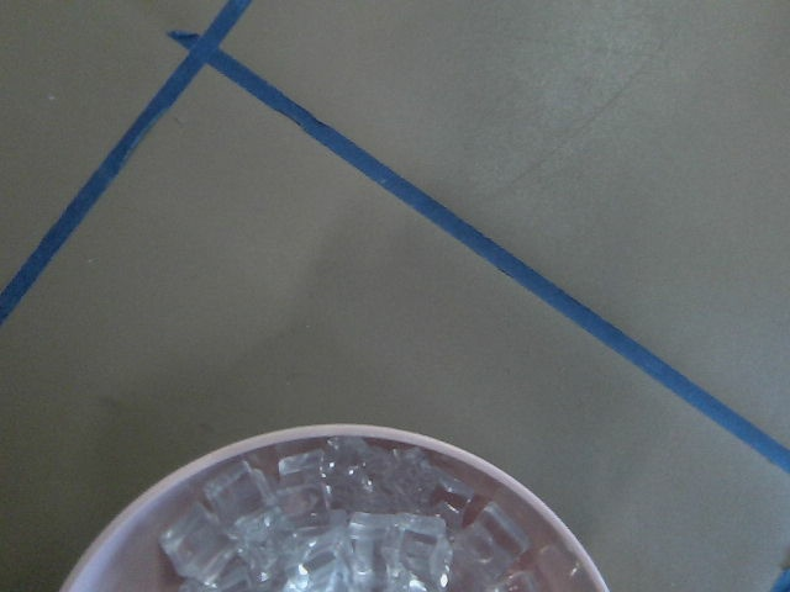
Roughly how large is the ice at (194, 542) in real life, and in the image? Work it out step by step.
Real size ≈ 2.7 cm
Edges: (176, 523), (220, 571)
Size in the image = √((220 - 176)² + (571 - 523)²) = 65 px
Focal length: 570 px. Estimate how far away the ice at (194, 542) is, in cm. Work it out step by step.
Depth = focal length × real size / size in the image = 570 × 2.7 / 65 = 23.7 cm
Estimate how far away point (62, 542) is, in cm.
27.7
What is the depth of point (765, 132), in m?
0.306
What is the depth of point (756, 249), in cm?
30.3
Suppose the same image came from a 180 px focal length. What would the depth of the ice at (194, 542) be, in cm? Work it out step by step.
Depth = focal length × real size / size in the image = 180 × 2.7 / 65 = 7.5 cm
